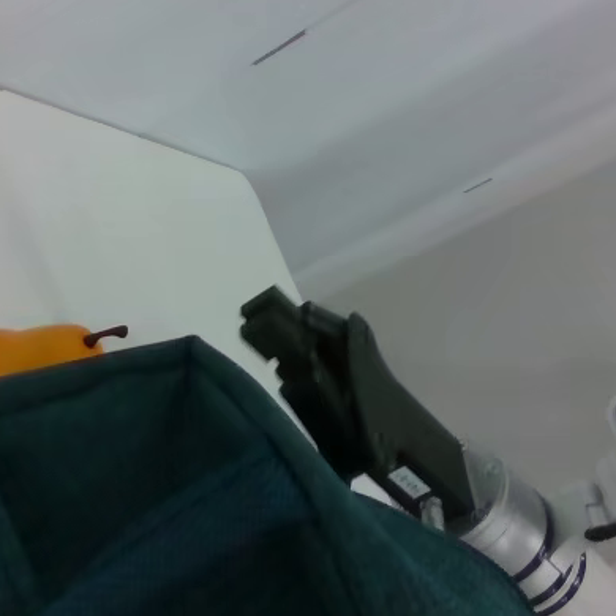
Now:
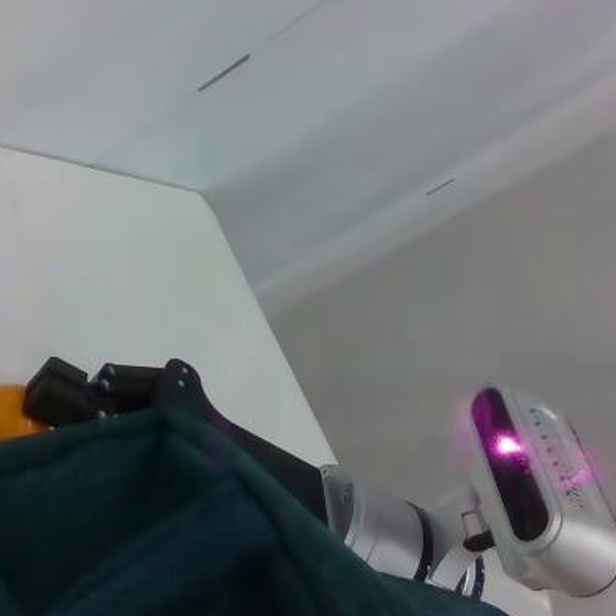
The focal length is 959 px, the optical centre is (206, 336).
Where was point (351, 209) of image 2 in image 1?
[388, 202]
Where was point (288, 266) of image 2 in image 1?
[320, 258]
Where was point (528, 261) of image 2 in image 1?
[561, 265]
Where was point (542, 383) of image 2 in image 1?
[569, 388]
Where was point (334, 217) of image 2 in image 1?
[370, 209]
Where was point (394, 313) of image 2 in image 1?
[422, 312]
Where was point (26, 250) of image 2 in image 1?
[79, 212]
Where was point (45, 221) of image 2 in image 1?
[97, 186]
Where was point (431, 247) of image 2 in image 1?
[464, 247]
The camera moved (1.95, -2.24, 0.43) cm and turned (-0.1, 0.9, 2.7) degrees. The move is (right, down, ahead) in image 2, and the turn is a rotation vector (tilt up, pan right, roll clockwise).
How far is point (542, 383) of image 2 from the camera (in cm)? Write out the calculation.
Same point in image 1: (569, 388)
Lens distortion: small
With the camera's turn undone = (569, 388) rotated by (0.1, -0.9, -2.7) degrees = (554, 369)
Shift in y = 369 − 383 = -14 px
Pixels from centre = 369 − 336 = 33 px
Depth = (focal length × move down − pixels from centre × move ahead) / shift = (959 × (-2.24) − 33 × 0.43) / (-14) = (-2148.16 − 14.19) / (-14) = -2162.35 / (-14) = 154.5 cm
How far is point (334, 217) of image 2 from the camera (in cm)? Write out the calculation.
Same point in image 1: (370, 209)
Lens distortion: small
With the camera's turn undone = (370, 209) rotated by (0.1, -0.9, -2.7) degrees = (348, 200)
Shift in y = 200 − 217 = -17 px
Pixels from centre = 200 − 336 = -136 px
Depth = (focal length × move down − pixels from centre × move ahead) / shift = (959 × (-2.24) − (-136) × 0.43) / (-17) = (-2148.16 − (-58.48)) / (-17) = -2089.68 / (-17) = 122.9 cm
